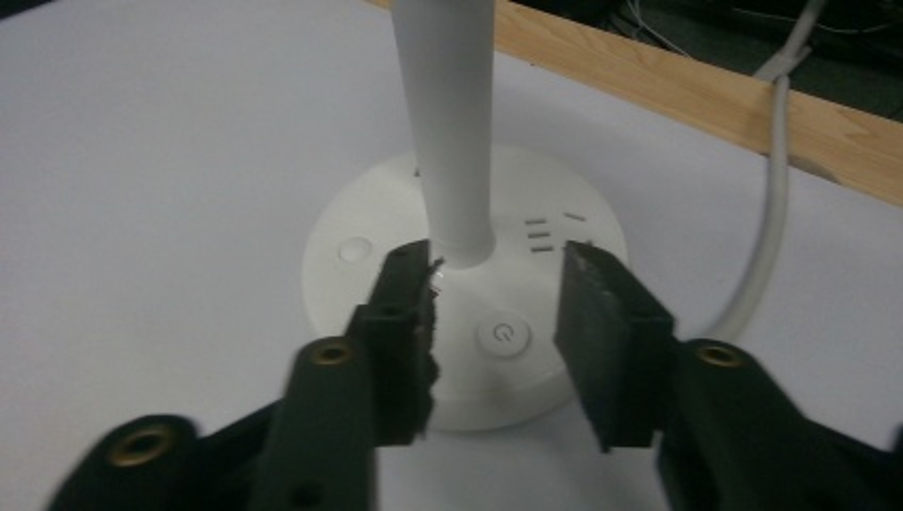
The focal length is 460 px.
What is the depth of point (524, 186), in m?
0.18
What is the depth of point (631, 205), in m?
0.21
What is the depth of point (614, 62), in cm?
32.4
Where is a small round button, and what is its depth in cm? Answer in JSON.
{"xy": [503, 331], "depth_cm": 14.2}
